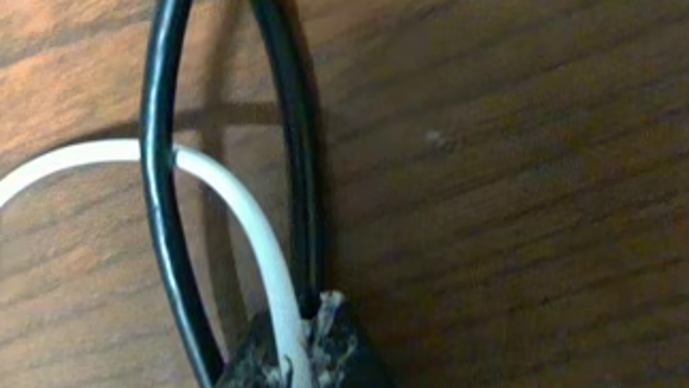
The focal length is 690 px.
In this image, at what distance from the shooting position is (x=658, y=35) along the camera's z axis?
0.282 feet

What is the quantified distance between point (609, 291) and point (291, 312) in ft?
0.13

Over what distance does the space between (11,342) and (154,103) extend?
0.185 feet

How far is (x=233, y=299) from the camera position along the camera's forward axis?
4.25 inches

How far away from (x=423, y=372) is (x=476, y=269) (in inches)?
0.63

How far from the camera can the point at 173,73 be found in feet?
0.33

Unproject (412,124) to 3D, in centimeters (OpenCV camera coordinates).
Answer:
(0.9, -1.0, 9.7)

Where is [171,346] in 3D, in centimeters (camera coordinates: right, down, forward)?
(-2.8, 2.4, 11.2)

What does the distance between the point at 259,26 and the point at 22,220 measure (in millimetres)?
58

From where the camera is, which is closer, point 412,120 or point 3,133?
point 412,120

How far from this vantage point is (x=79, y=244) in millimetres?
118

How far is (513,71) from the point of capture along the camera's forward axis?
0.09 metres

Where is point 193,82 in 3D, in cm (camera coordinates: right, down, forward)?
(-2.4, -1.8, 10.9)

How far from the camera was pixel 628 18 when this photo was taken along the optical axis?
3.42 inches

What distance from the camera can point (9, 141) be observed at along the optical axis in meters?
0.12

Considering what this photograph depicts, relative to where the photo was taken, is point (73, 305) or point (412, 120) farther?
point (73, 305)

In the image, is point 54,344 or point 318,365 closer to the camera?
point 318,365

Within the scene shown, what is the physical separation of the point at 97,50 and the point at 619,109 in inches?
3.24

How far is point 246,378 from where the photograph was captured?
0.07 meters

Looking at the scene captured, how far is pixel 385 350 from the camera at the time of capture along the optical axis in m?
0.10
